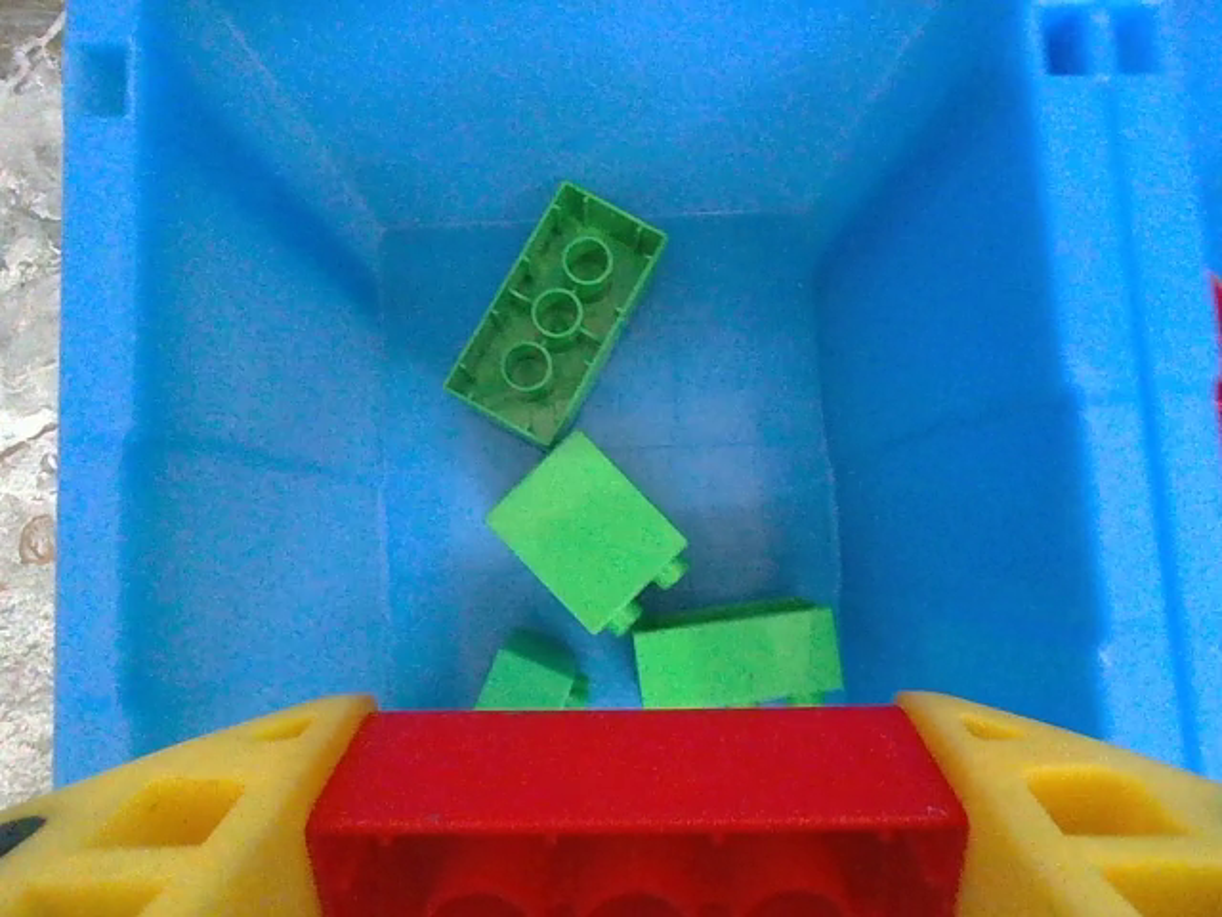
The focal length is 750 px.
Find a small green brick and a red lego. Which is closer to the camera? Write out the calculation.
Small green brick: pixel (760, 650), depth ≈ 17.6 cm
Red lego: pixel (694, 812), depth ≈ 6.6 cm
Compare the depths: 6.6 < 17.6
Closer: red lego
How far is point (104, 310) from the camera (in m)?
0.103
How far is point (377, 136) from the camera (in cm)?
16.9
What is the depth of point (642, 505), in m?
0.179
